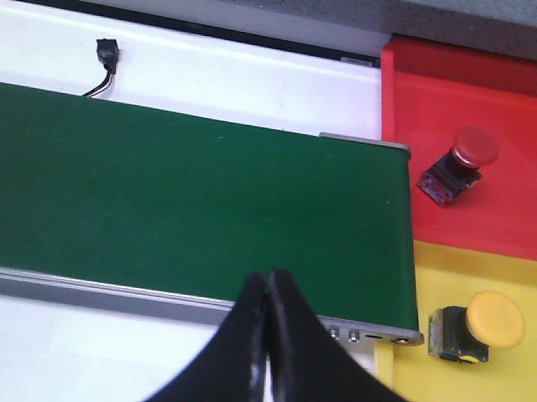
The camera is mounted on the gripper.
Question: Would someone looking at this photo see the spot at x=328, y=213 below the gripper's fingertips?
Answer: no

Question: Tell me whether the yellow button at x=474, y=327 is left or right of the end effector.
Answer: right

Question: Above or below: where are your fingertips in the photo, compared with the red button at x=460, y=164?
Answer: below

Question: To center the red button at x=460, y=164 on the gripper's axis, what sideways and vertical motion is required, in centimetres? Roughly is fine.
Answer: right by 16 / down by 3

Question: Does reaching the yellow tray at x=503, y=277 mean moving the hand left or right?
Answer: right

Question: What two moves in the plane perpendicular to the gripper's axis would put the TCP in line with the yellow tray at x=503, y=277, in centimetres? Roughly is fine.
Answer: right by 20 / down by 13

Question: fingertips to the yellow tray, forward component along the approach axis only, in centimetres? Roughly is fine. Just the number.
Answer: 22

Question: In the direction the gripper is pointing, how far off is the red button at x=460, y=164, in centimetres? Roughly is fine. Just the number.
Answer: 25

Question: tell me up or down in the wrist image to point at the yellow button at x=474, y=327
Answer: down

